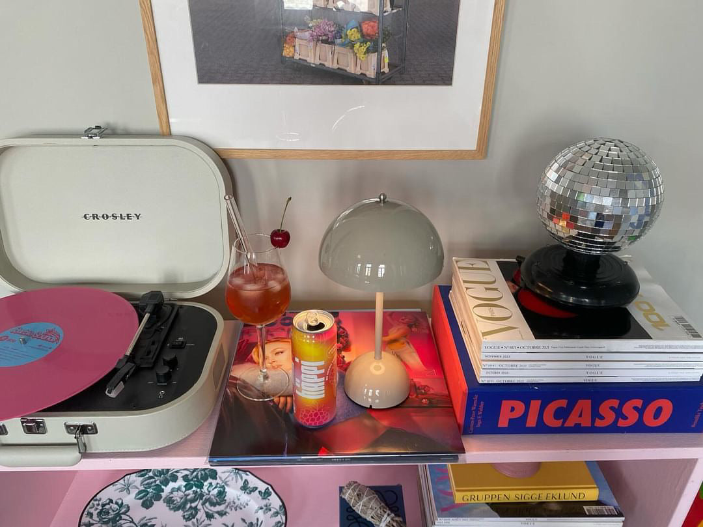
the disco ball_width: 6.5in
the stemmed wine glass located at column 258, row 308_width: 3.3in
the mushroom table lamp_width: 5.7in
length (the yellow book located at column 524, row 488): 8.3in
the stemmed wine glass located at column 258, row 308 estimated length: 8.9in
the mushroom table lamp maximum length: 10.5in
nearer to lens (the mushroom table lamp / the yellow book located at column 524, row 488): The mushroom table lamp
